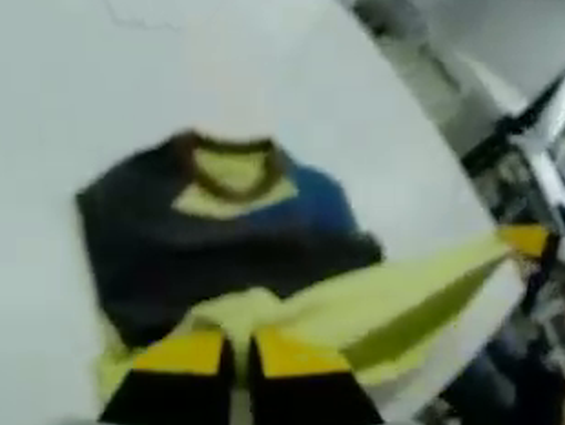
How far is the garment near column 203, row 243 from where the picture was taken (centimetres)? Maybe 31.7 cm.
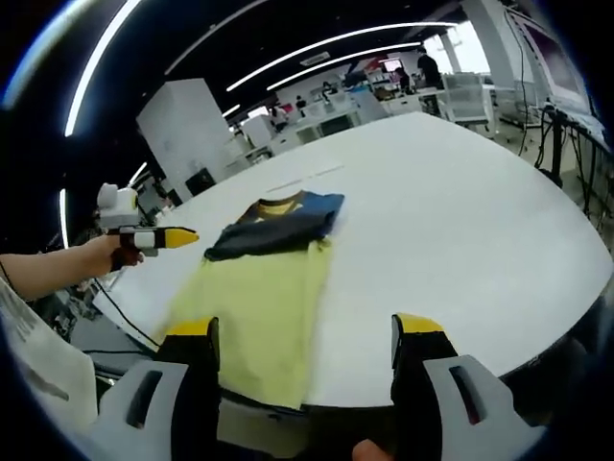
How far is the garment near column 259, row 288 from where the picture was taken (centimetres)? Maybe 29.6 cm.
